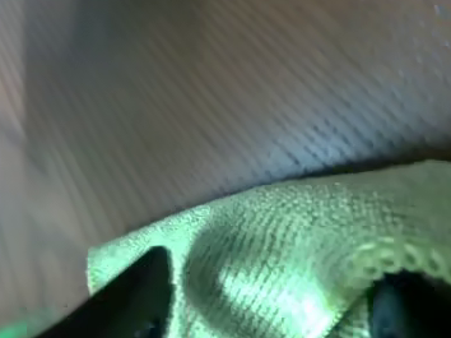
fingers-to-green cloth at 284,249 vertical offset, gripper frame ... Up 0.2 in
